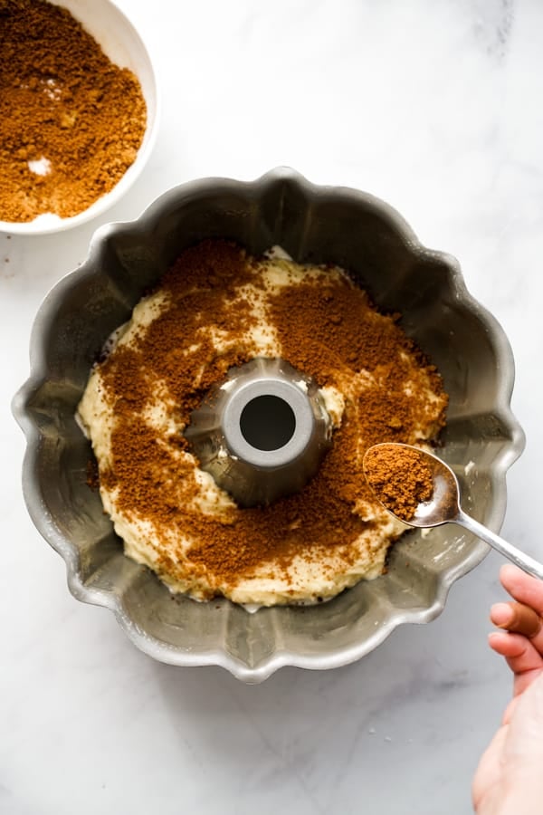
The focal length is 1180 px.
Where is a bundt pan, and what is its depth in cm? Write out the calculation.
Position in the image: (390, 288)
Edges: (140, 647), (383, 205)
Span in the image = sqrt((383 - 140)**2 + (647 - 205)**2) = 504 px
Physical span ~ 25.3 cm
Depth = focal length * physical span / span in the image = 1180 * 25.3 / 504 = 59.2 cm
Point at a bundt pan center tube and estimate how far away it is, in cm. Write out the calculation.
Position in the image: (261, 432)
Edges: (228, 492), (293, 369)
Span in the image = sqrt((293 - 228)**2 + (492 - 369)**2) = 139 px
Physical span ~ 7.1 cm
Depth = focal length * physical span / span in the image = 1180 * 7.1 / 139 = 60.3 cm
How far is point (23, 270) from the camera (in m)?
0.637
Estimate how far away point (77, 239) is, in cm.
63.7
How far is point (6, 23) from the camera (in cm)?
61.9
